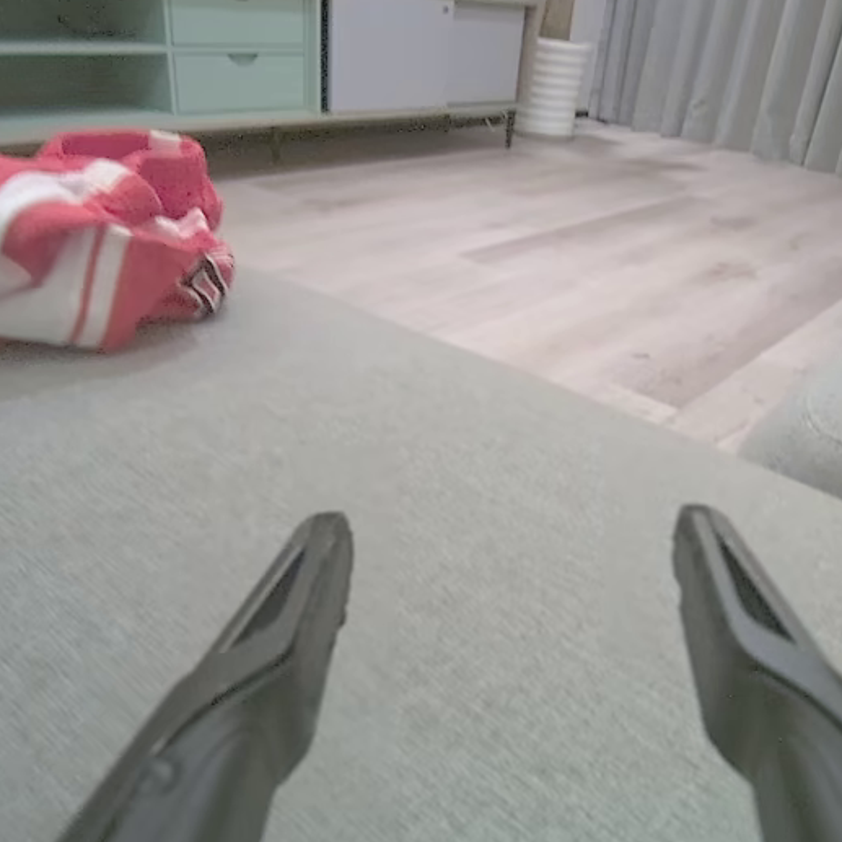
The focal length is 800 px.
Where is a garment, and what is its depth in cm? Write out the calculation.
Location: (48, 248)
Opposite edges: (11, 156), (15, 339)
Span in the image = √((15 - 11)² + (339 - 156)²) = 183 px
Real span ≈ 7.8 cm
Depth = focal length × real span / span in the image = 800 × 7.8 / 183 = 34.1 cm
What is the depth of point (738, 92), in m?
3.55
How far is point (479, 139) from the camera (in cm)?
316.2
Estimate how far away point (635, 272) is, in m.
1.88
